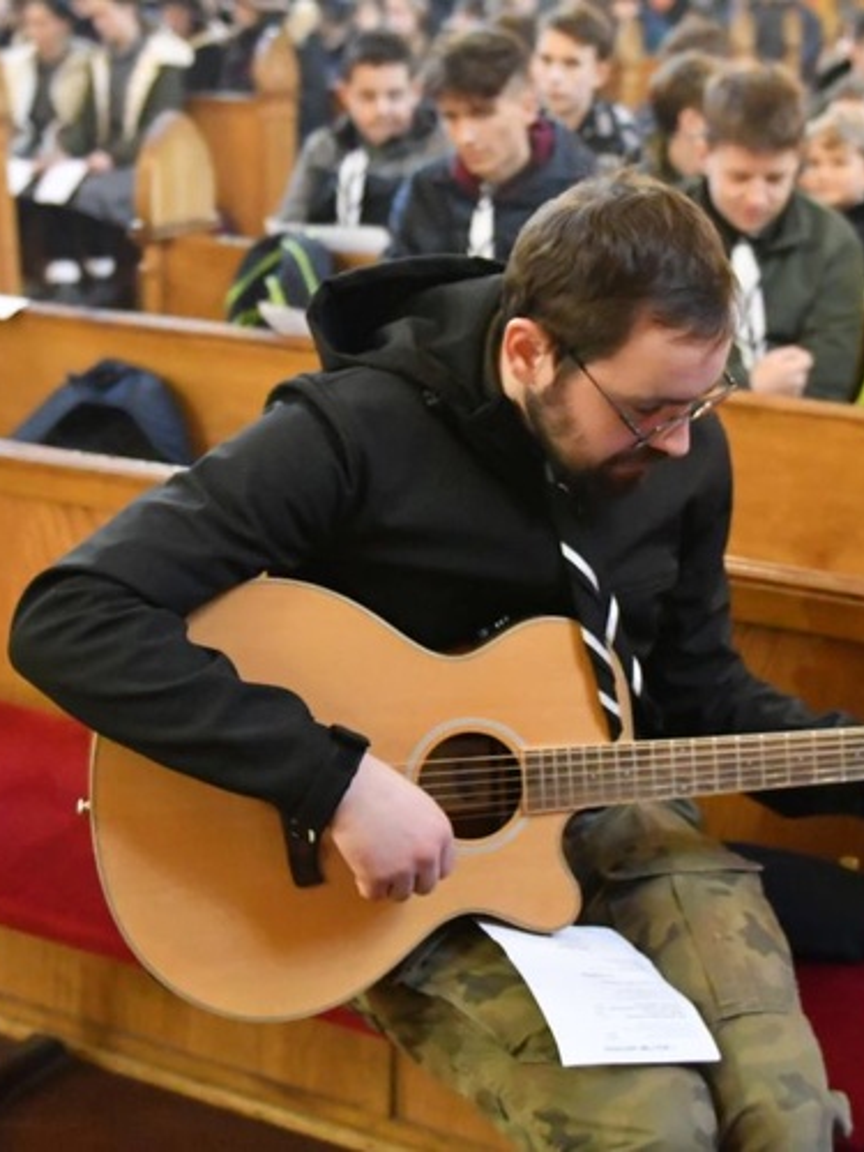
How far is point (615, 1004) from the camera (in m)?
1.689
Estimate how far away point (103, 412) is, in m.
3.258
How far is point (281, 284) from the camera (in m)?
4.023
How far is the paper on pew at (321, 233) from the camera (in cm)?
447.3
